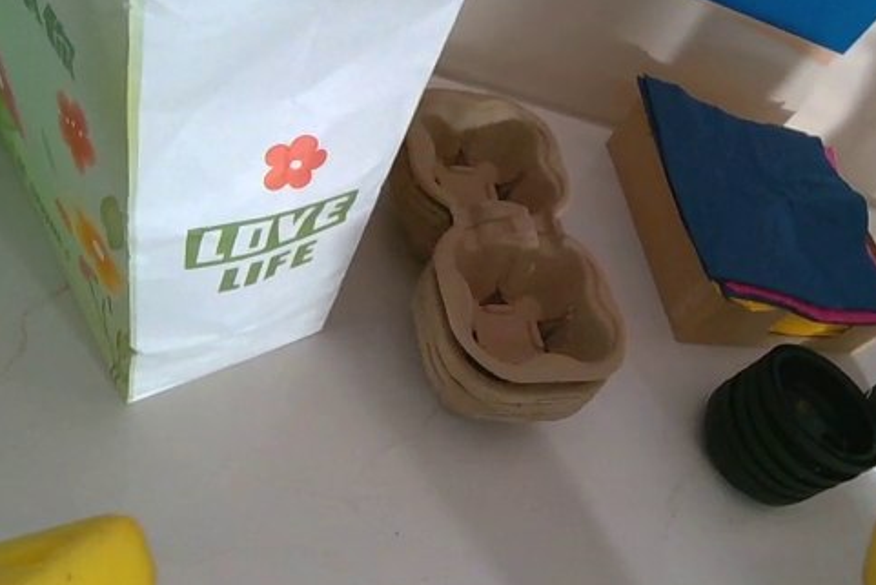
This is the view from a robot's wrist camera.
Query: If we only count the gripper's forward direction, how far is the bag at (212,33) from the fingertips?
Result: 5.4 in
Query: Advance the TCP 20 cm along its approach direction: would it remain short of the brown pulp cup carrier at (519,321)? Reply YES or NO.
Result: YES
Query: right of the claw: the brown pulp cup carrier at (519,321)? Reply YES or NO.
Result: YES
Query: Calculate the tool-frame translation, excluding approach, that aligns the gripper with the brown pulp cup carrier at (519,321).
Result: 0.4 in to the right, then 5.2 in down
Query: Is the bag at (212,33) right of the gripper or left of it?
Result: Left
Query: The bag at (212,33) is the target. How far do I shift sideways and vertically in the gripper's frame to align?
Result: 3.2 in to the left, then 1.9 in up
